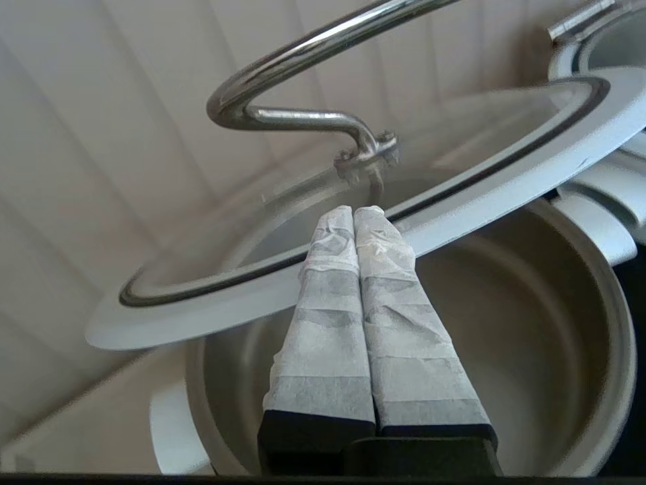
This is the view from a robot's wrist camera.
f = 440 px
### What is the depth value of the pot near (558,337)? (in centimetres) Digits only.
35.3

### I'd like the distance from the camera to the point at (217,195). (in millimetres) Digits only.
451

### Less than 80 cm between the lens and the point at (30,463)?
Yes

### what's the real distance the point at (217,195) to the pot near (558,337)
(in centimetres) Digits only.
33.9

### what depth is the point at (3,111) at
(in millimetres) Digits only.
300

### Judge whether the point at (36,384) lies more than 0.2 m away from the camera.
Yes

